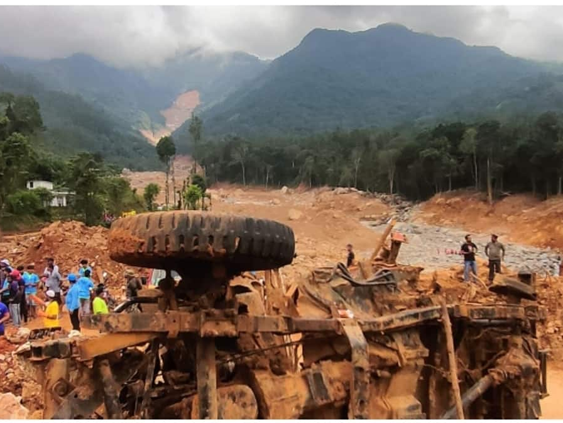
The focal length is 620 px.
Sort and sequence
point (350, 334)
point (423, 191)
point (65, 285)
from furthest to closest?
point (423, 191) → point (65, 285) → point (350, 334)

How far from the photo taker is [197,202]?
1749 inches

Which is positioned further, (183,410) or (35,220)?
(35,220)

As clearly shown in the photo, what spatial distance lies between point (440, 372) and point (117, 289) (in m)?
15.3

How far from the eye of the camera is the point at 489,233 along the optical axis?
3692 centimetres

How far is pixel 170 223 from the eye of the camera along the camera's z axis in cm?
331

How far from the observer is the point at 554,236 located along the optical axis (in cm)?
3274

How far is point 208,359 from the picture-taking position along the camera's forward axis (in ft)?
12.2

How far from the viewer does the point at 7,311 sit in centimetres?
949

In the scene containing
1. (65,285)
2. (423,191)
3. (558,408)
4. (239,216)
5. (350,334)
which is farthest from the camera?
(423,191)

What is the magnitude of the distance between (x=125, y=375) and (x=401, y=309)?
8.15 feet

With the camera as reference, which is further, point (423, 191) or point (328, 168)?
point (328, 168)

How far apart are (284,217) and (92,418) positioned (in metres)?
38.3

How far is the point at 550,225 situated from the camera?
1359 inches

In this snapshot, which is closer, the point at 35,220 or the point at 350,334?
the point at 350,334

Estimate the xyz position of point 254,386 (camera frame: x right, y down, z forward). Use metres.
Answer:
(-0.18, 1.14, 4.05)

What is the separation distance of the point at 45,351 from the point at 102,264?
17637 millimetres

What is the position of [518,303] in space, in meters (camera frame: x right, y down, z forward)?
(2.28, 0.88, 5.96)

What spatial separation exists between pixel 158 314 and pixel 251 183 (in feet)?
245

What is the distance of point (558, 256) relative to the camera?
28.4 m

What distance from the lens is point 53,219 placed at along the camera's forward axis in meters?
36.2

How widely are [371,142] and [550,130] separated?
28.8 meters

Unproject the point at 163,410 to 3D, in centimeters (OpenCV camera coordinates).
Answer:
(-76, 127, 400)
